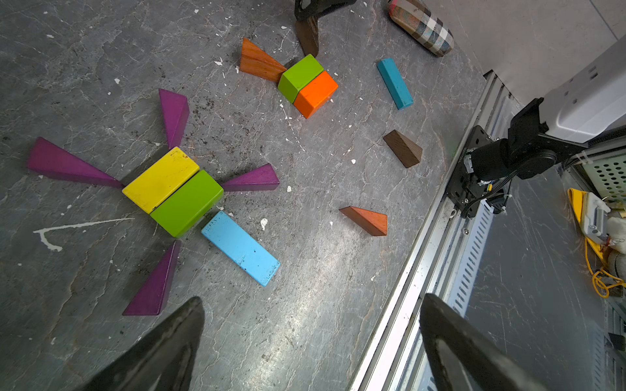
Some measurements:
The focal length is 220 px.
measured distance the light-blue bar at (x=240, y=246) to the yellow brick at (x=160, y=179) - 0.097 m
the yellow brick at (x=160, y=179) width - 0.031 m
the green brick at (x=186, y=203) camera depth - 0.208 m
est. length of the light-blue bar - 0.086 m
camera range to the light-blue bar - 0.230 m
